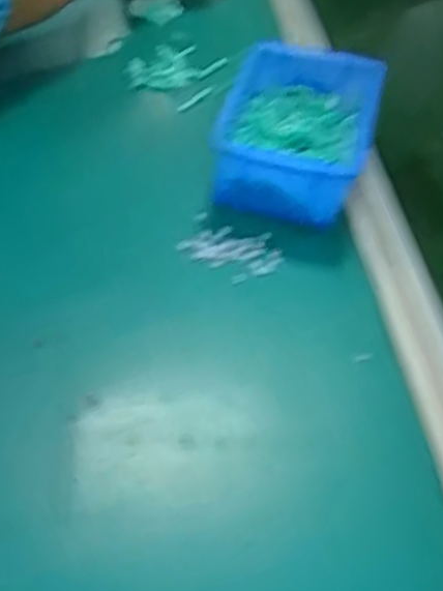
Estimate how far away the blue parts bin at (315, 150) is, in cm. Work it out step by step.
Opposite edges: (312, 48), (275, 219)
Actual size ≈ 12.8 cm
Size in the image = sqrt((312 - 275)^2 + (219 - 48)^2) = 175 px
Focal length ≈ 700 px
Depth = focal length * actual size / size in the image = 700 * 12.8 / 175 = 51.2 cm
